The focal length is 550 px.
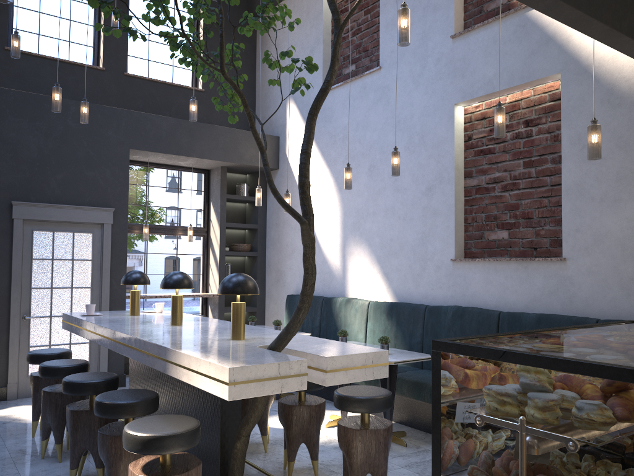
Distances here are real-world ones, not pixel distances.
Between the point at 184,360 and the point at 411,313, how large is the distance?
336 cm

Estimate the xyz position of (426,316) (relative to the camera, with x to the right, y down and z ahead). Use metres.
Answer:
(1.12, 0.75, 5.62)

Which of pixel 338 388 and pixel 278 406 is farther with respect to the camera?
pixel 278 406

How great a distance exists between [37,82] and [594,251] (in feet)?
22.2

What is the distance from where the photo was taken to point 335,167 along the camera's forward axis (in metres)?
7.22

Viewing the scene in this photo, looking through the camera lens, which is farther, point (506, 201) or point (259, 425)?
point (506, 201)

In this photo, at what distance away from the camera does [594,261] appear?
4.41m

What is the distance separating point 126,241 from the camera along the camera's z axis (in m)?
6.95

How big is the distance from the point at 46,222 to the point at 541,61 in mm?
5542

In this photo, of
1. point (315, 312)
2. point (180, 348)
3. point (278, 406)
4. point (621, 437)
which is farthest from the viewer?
point (315, 312)

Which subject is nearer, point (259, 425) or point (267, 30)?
point (267, 30)

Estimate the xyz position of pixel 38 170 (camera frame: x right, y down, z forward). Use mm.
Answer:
(-3234, -841, 6381)

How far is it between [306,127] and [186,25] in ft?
3.13

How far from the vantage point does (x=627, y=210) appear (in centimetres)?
422

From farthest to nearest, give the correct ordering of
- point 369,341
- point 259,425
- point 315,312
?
point 315,312, point 369,341, point 259,425

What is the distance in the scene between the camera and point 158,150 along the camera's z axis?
23.7 ft

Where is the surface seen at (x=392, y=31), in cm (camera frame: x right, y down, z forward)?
(89, -247, 642)

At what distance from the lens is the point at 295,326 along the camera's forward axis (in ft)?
9.55

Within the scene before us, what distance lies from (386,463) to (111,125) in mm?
5432

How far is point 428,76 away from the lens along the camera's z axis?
5936 millimetres

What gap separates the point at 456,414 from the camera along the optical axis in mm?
1500

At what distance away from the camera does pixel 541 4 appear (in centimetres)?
207

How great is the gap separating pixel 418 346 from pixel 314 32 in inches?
182
